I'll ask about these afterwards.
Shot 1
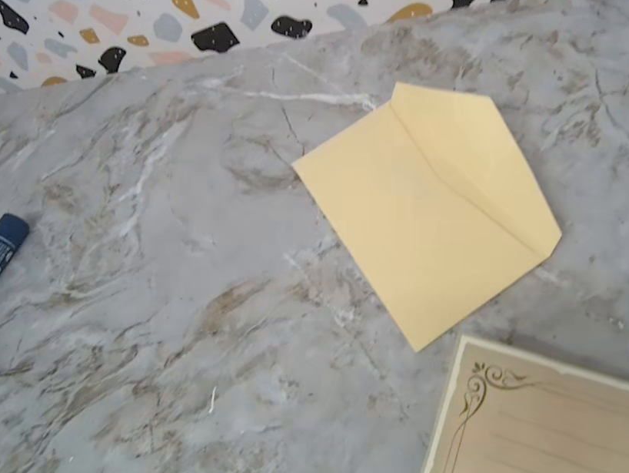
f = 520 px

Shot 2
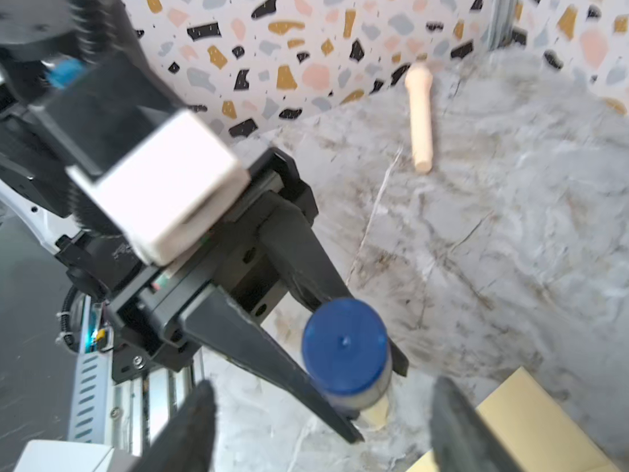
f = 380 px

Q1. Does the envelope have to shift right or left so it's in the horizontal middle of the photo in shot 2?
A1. left

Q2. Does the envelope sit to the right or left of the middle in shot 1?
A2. right

